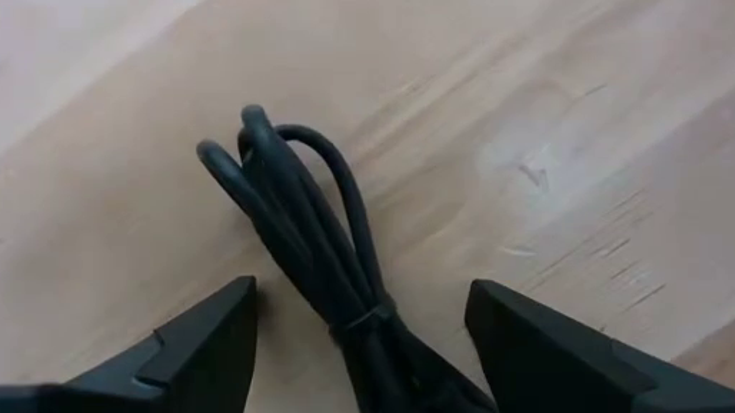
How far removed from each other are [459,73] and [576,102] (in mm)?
26

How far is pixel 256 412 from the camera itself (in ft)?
0.34

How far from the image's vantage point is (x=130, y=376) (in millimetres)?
59

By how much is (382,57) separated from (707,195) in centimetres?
7.6

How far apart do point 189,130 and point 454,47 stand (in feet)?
0.20

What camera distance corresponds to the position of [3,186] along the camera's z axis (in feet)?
0.32

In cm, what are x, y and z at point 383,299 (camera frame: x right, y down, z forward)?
(0.3, 2.0, 9.9)

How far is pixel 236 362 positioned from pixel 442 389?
0.04 metres

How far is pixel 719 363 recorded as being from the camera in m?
0.10

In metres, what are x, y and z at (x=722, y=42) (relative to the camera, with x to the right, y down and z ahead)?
(0.076, -0.035, 0.105)

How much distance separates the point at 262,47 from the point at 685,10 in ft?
0.30

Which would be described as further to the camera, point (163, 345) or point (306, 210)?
point (306, 210)

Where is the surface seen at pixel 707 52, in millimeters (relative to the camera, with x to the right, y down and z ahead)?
(73, -33, 105)

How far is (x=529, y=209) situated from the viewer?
103 millimetres

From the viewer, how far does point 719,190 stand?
0.340ft

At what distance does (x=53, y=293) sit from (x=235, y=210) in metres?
0.04

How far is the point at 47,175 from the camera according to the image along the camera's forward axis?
9.8 cm

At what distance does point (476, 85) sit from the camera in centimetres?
10.3

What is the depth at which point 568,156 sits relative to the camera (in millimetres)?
104

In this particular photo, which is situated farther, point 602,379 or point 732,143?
point 732,143

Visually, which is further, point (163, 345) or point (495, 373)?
point (495, 373)
